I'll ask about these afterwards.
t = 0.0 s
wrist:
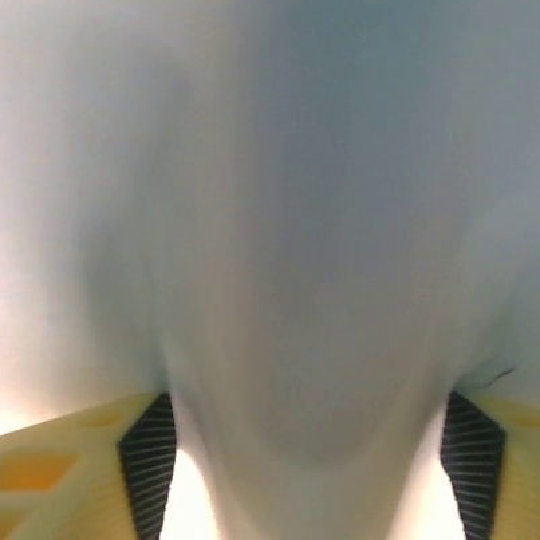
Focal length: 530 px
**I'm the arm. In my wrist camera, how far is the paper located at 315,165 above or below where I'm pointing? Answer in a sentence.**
In the gripper frame, the vertical correction needed to align with the paper located at 315,165 is 4.6 cm up.

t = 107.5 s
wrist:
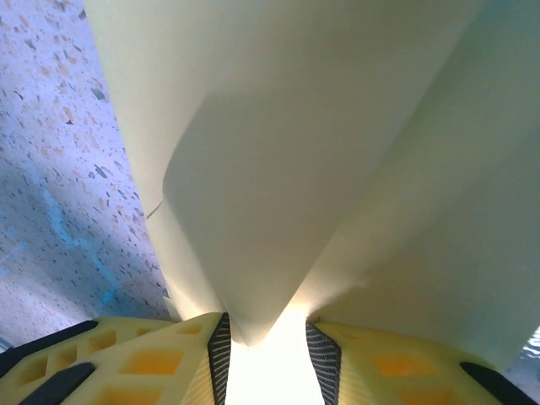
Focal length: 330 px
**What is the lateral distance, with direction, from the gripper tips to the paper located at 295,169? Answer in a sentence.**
The left-right offset of the paper located at 295,169 with respect to the end effector is 0.3 cm to the right.

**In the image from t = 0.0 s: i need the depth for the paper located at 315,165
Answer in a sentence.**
The distance from the camera to the paper located at 315,165 is 7.5 cm.

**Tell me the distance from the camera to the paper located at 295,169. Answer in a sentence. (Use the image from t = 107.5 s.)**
The camera is separated from the paper located at 295,169 by 6.5 cm.

